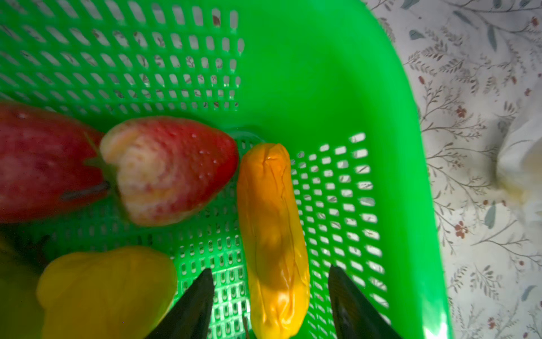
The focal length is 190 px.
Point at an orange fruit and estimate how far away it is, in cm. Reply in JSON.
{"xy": [270, 219], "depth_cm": 11.6}
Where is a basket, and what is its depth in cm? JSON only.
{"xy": [322, 73], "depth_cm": 9.2}
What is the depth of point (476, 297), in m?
0.21
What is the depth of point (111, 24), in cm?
7.4
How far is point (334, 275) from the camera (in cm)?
8.7
